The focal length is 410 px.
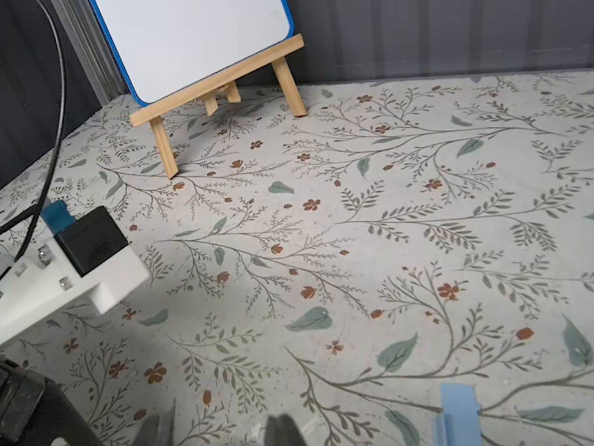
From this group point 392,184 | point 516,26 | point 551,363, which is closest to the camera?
point 551,363

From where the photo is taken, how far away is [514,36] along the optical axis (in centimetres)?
50.6

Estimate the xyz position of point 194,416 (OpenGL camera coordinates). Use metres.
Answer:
(-0.072, -0.123, -0.279)

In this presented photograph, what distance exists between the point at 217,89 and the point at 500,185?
0.316 m

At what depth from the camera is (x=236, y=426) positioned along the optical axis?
270mm

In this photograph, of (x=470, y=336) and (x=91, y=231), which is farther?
(x=470, y=336)

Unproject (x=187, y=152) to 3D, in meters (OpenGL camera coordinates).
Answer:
(-0.157, 0.094, -0.557)

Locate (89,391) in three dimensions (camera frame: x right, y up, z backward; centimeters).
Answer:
(-16.3, -12.3, -30.3)

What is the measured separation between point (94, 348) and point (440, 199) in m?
0.328

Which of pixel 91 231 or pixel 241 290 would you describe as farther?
pixel 241 290

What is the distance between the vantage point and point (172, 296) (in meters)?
0.364

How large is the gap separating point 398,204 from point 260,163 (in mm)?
175

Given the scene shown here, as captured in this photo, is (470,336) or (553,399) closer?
(553,399)

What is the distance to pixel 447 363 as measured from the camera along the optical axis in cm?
28.4

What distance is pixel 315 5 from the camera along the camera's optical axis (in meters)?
0.567

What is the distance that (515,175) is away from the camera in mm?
400

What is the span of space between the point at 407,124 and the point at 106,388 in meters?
0.402

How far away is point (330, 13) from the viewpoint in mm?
566

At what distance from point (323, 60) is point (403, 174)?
0.260 metres

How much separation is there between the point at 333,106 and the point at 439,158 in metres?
0.179

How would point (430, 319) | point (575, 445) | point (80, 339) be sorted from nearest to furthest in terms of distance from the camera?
point (575, 445)
point (430, 319)
point (80, 339)

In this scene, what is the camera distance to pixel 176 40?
0.455 m

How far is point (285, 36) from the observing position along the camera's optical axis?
0.492 m
